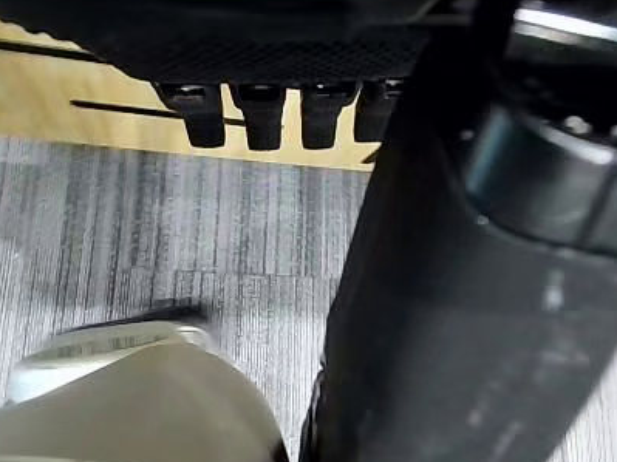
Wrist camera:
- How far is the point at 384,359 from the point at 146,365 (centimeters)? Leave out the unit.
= 11.8
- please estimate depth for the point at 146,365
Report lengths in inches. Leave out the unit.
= 6.3
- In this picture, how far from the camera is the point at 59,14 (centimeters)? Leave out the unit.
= 6.1
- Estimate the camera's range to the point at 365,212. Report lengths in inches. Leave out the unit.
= 2.6
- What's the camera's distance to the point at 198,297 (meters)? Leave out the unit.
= 0.653
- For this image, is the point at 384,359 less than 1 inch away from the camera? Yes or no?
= no
